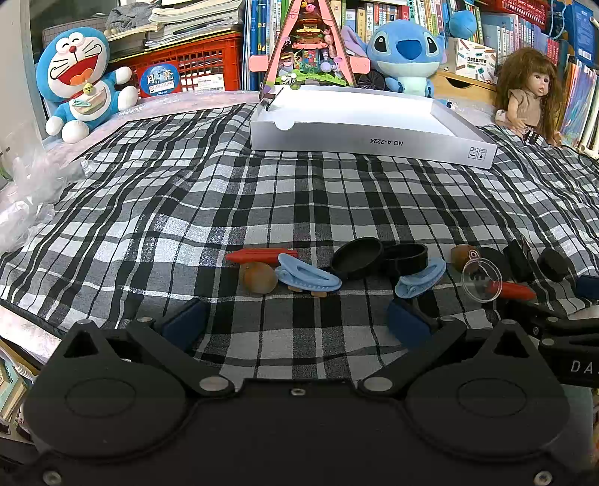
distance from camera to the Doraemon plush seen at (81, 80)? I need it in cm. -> Somewhere near 35.2 cm.
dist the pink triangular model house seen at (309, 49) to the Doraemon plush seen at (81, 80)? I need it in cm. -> I'd say 44.6 cm.
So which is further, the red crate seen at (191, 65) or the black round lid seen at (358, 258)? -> Farther: the red crate
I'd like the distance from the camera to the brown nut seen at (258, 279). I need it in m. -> I'd estimate 0.154 m.
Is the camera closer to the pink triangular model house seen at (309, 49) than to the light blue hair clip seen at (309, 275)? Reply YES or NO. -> NO
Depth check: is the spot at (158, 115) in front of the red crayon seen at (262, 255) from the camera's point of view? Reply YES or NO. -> NO
